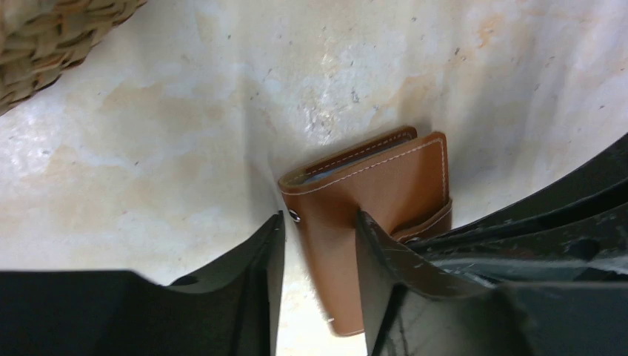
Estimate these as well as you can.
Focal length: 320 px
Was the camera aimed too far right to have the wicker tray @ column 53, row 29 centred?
Yes
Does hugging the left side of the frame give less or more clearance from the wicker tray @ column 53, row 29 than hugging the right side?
Less
